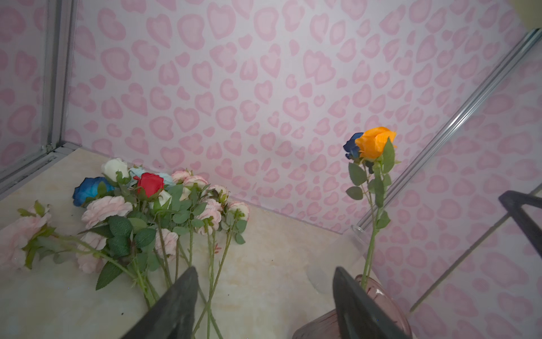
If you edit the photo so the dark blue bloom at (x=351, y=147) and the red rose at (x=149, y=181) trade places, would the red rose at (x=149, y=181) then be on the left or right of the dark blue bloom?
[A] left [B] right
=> B
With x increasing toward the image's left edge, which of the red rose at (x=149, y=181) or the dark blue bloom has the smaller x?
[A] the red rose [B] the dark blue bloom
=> B
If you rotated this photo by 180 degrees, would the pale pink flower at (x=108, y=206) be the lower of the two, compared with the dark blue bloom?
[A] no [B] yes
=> A
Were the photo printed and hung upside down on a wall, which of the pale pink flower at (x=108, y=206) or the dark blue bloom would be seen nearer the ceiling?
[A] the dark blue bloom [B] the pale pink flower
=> B
